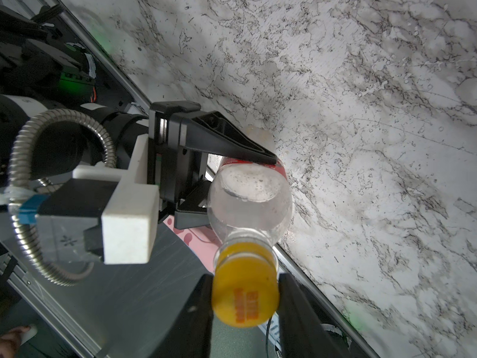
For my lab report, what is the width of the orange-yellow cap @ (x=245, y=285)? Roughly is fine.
0.03 m or so.
